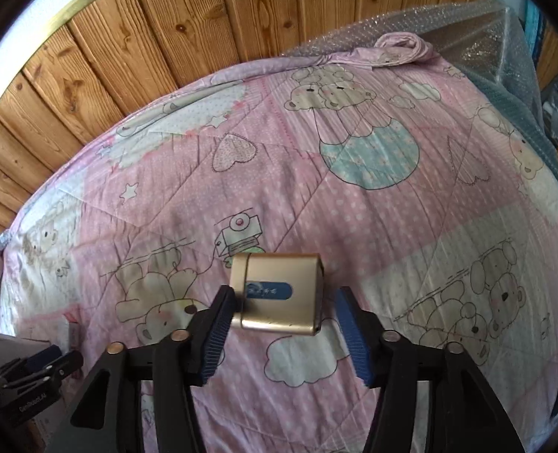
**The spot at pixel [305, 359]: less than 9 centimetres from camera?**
no

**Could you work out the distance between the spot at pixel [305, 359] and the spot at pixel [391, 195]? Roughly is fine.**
about 15 centimetres

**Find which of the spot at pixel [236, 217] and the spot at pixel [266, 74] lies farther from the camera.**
the spot at pixel [266, 74]

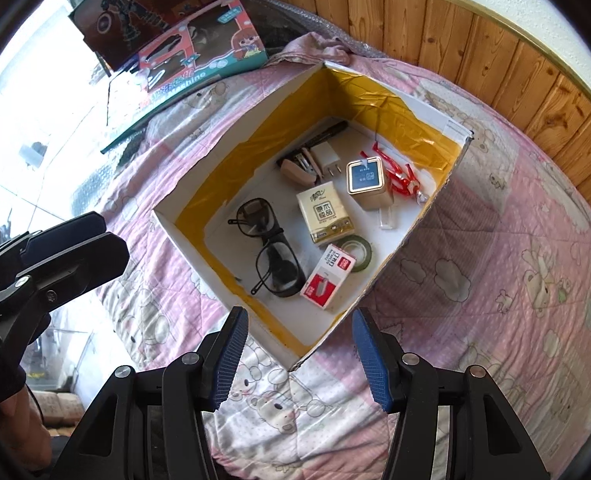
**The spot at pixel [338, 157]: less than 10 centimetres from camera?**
no

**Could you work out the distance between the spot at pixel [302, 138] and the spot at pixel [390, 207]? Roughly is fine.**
about 17 centimetres

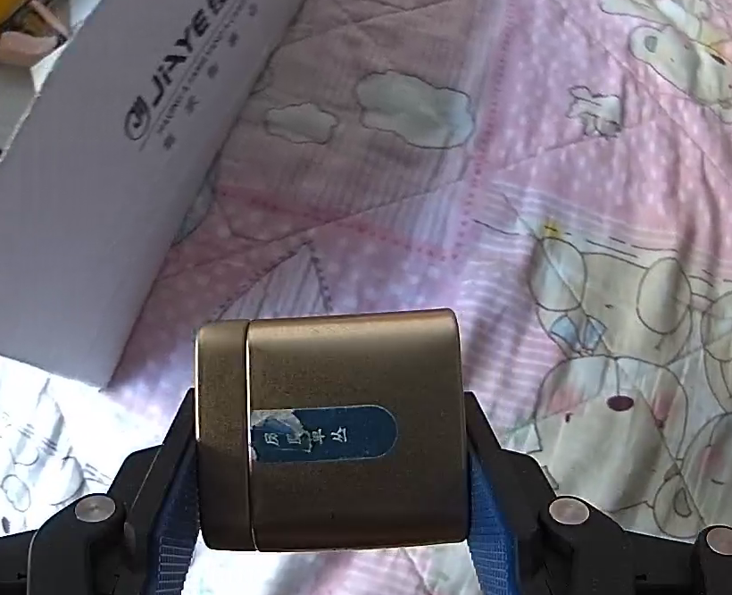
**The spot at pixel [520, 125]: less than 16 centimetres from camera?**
no

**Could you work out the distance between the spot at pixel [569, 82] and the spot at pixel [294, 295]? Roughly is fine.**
about 19 centimetres

